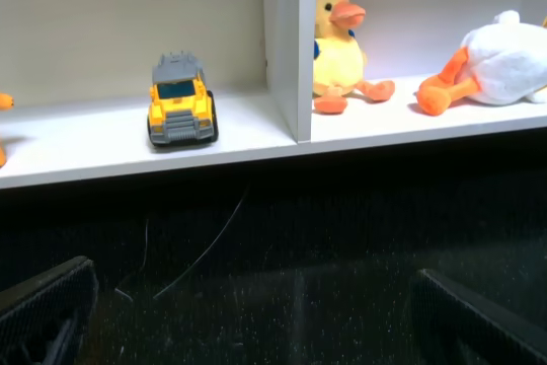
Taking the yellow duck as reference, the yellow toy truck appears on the left side in the photo.
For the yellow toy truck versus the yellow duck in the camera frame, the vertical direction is down.
